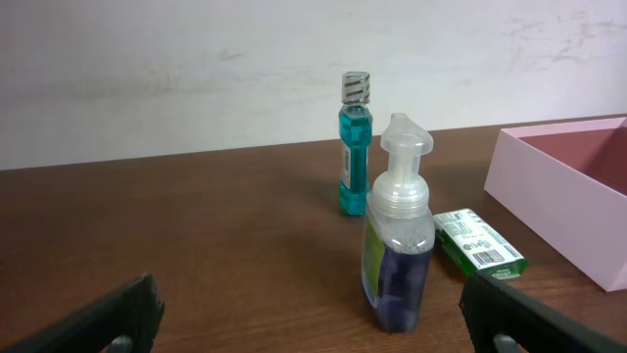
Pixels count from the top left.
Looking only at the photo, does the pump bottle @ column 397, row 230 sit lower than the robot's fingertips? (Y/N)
N
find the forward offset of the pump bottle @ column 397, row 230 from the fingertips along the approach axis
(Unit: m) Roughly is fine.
0.12 meters
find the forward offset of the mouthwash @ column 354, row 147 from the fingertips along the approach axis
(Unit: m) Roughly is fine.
0.27 meters
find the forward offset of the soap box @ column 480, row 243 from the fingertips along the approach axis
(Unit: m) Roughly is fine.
0.19 meters
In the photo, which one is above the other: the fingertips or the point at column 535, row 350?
the fingertips
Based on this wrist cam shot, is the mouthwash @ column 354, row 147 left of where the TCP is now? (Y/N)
N
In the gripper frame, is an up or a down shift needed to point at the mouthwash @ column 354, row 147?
down
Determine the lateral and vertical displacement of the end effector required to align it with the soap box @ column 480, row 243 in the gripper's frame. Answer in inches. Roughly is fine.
right: 7 inches, then down: 5 inches
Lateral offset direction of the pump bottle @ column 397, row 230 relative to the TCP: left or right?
right
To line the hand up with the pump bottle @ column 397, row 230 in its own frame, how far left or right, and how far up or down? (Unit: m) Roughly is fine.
right: 0.06 meters, then down: 0.06 meters
